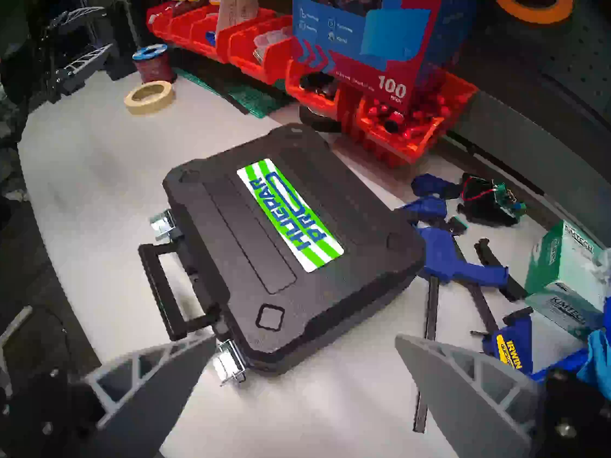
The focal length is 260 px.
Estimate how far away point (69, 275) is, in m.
0.353
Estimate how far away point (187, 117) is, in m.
0.527
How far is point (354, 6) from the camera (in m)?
0.231
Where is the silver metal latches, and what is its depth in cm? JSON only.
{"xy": [228, 361], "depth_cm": 25.5}
